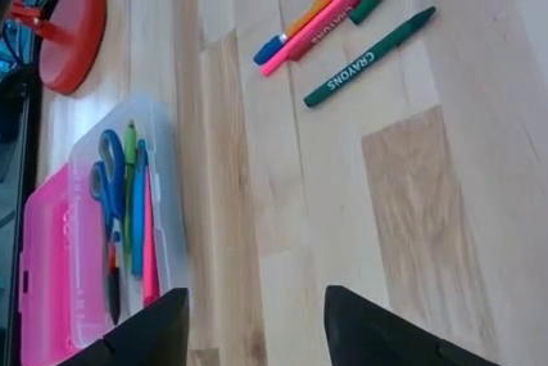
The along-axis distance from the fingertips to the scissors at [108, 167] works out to thirty-one centimetres.
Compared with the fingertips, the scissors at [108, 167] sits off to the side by twelve centimetres to the left.
